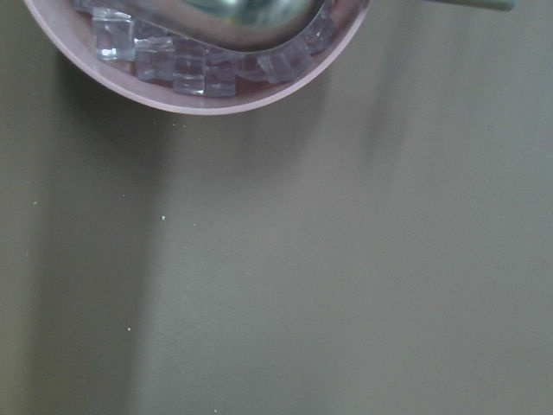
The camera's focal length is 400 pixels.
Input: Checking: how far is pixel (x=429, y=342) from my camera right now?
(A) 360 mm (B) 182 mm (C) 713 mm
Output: (A) 360 mm
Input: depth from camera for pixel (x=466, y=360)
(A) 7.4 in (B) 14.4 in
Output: (B) 14.4 in
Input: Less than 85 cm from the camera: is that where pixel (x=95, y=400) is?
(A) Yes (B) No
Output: (A) Yes
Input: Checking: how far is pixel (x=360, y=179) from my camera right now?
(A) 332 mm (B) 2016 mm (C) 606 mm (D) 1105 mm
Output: (A) 332 mm
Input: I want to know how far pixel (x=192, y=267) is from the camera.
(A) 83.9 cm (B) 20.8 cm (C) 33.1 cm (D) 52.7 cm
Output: (C) 33.1 cm
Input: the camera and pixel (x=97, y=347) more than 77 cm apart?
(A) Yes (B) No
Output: (B) No
